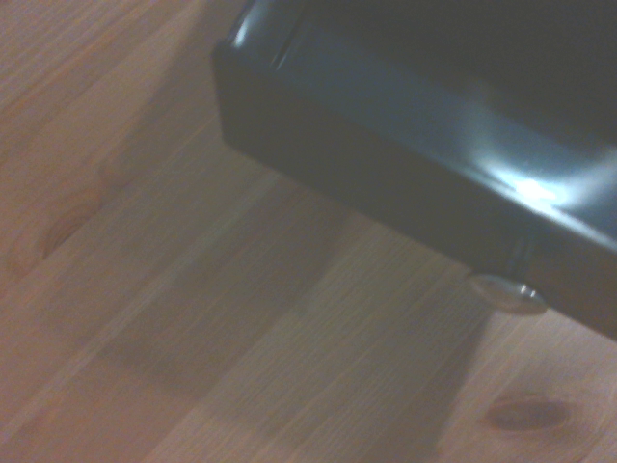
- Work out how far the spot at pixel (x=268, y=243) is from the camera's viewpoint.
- 0.268 m
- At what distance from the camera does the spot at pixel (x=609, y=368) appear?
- 0.269 m
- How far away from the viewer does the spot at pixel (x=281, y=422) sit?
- 0.255 m
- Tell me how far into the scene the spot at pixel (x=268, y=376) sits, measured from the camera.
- 0.258 m
